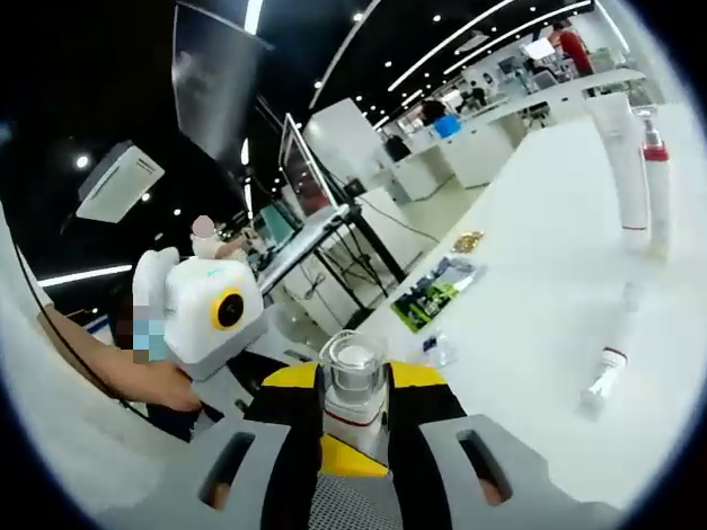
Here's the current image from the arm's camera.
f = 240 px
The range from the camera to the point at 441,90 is 443.1 centimetres.
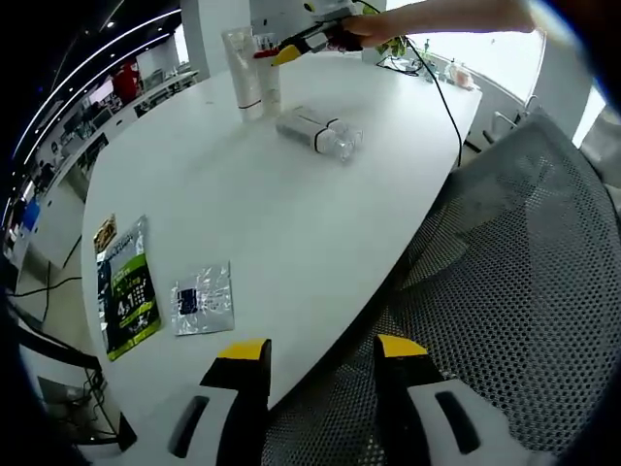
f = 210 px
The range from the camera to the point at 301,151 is 24.7 centimetres.
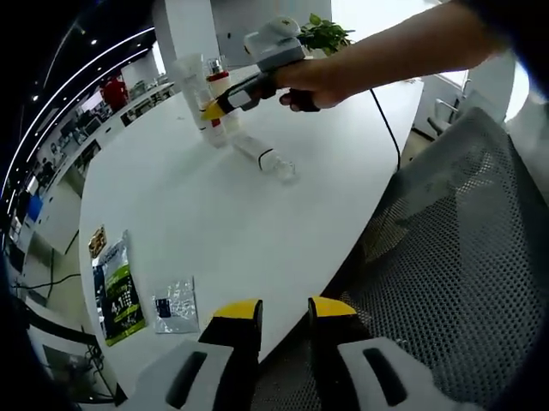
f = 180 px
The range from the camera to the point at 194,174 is 26.8 centimetres.
